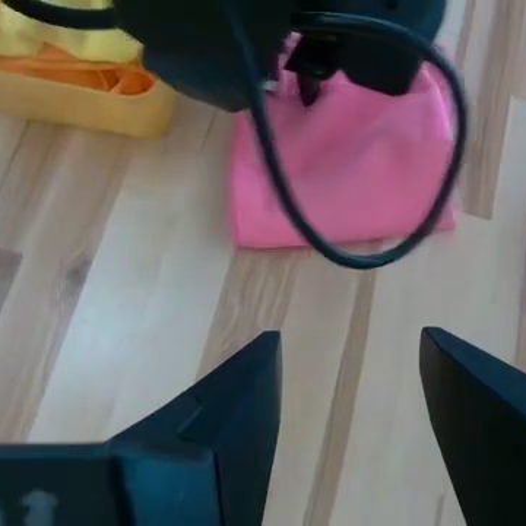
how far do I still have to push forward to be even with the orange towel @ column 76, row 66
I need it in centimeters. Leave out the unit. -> 20.7
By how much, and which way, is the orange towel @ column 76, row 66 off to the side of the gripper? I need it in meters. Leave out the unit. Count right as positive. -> -0.147
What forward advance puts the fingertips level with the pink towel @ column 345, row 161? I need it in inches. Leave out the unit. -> 9.9
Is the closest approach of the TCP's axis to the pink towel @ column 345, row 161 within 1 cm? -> no
